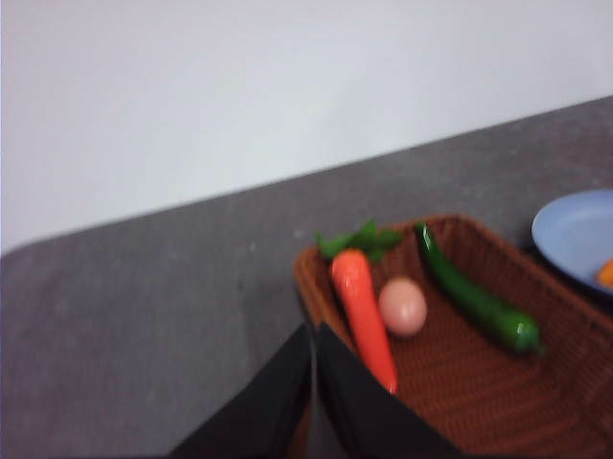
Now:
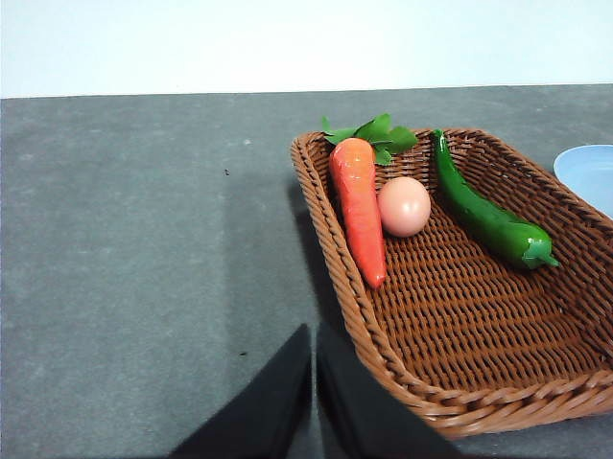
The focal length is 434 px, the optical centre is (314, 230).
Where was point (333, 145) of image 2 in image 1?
[329, 259]
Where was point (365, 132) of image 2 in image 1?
[356, 240]
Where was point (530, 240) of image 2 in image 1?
[518, 330]
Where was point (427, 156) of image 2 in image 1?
[415, 249]
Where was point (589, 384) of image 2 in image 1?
out of view
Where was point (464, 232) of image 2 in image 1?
[461, 318]
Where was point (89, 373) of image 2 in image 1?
out of view
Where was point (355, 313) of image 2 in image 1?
hidden
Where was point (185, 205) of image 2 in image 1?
[210, 332]
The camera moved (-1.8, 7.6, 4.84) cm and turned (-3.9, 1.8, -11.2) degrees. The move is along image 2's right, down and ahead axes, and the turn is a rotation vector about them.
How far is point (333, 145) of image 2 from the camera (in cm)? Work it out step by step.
Match in image 1: (329, 259)
Lens distortion: small
Without the rotation = (329, 259) rotated by (3.9, -1.8, 11.2) degrees = (312, 231)
Parallax in y = 231 − 145 = 86 px
Pixels from centre = 231 − 230 = 1 px
Depth = (focal length × move down − pixels from centre × move ahead) ÷ parallax = (434 × 7.6 − 1 × 4.84) ÷ 86 = (3298.4 − 4.84) ÷ 86 = 3293.56 ÷ 86 = 38.3 cm
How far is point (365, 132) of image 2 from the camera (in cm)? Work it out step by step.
Match in image 1: (356, 240)
Lens distortion: small
Without the rotation = (356, 240) rotated by (3.9, -1.8, 11.2) degrees = (343, 217)
Parallax in y = 217 − 132 = 85 px
Pixels from centre = 217 − 230 = -13 px
Depth = (focal length × move down − pixels from centre × move ahead) ÷ parallax = (434 × 7.6 − (-13) × 4.84) ÷ 85 = (3298.4 − (-62.92)) ÷ 85 = 3361.32 ÷ 85 = 39.5 cm
